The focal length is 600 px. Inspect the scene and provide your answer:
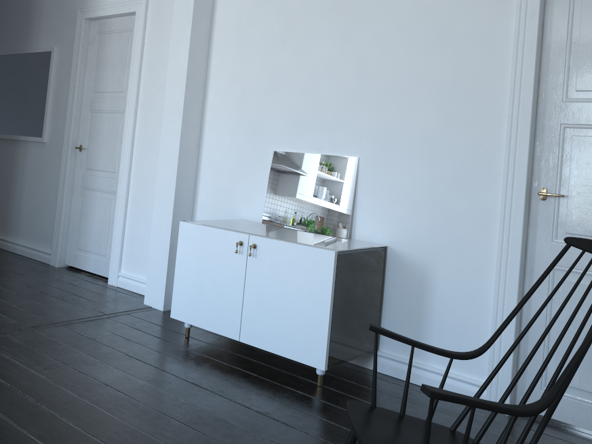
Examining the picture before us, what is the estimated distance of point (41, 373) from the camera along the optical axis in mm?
3137

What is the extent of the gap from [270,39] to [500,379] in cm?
258

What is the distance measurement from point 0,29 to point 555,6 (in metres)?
5.94

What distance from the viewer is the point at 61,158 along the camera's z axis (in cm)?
566

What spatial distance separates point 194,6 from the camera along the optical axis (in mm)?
4293

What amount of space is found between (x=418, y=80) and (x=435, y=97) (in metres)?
0.15

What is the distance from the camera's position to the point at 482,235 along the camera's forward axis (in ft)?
10.6

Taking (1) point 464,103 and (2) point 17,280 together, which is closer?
(1) point 464,103

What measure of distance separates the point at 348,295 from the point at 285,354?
6.57 metres

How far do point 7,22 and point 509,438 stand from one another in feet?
20.7

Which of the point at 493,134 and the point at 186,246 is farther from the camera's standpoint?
the point at 186,246

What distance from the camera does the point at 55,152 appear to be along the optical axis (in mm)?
5778

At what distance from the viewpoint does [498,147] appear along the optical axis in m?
3.15

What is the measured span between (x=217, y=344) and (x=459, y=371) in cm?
146

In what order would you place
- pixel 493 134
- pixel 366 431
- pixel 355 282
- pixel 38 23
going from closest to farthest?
1. pixel 366 431
2. pixel 493 134
3. pixel 38 23
4. pixel 355 282

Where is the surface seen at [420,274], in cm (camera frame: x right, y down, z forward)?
(71, 29, 345)

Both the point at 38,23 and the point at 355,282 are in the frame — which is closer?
the point at 38,23

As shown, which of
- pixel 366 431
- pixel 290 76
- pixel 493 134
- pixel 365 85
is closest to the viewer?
pixel 366 431

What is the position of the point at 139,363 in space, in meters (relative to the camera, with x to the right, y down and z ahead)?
(-0.86, 0.76, 3.40)

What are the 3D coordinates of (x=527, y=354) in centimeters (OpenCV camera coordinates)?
(118, 67, 316)

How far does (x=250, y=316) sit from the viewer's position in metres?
3.50

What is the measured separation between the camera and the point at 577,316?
301 centimetres

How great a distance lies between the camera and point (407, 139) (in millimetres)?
3471
